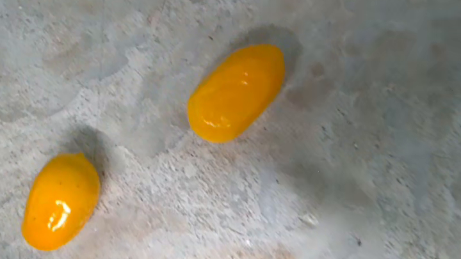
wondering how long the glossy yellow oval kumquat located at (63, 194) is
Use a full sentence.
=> The estimated length of the glossy yellow oval kumquat located at (63, 194) is 1.5 inches.
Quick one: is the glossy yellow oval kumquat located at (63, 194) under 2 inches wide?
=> yes
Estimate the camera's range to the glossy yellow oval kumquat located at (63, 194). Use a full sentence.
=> From the viewpoint of this photo, the glossy yellow oval kumquat located at (63, 194) is 6.2 inches away.
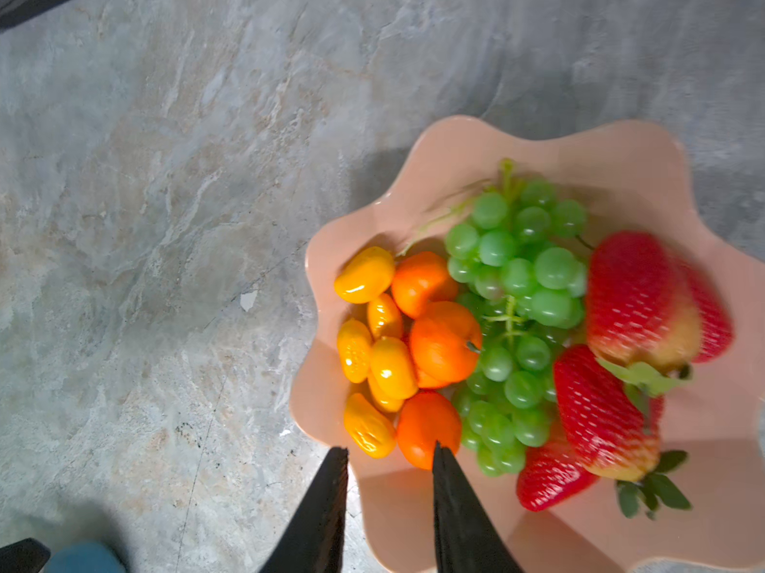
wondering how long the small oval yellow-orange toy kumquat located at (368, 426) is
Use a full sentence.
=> The estimated length of the small oval yellow-orange toy kumquat located at (368, 426) is 1.5 inches.
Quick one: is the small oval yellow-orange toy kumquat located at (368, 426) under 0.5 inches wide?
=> no
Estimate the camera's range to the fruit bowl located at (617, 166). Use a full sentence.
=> From the viewpoint of this photo, the fruit bowl located at (617, 166) is 6.6 inches away.
